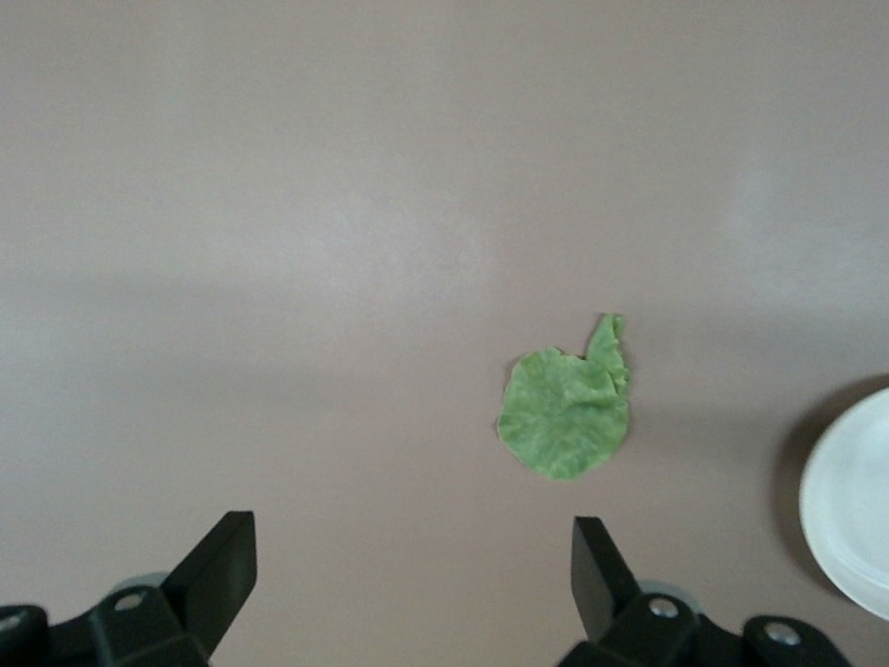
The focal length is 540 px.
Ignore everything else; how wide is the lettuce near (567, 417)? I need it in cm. about 12.2 cm
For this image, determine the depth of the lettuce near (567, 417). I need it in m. about 0.464 m
